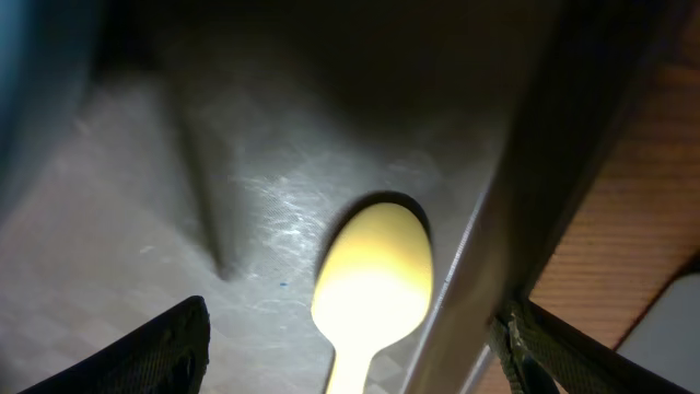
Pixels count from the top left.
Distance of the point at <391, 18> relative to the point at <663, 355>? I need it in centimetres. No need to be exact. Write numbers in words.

fourteen centimetres

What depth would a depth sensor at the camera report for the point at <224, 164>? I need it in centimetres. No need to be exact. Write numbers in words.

nine centimetres

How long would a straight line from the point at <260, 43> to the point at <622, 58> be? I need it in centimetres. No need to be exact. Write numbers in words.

eight centimetres

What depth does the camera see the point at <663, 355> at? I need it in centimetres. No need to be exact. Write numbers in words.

twelve centimetres

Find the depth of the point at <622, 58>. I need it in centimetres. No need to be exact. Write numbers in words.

eight centimetres

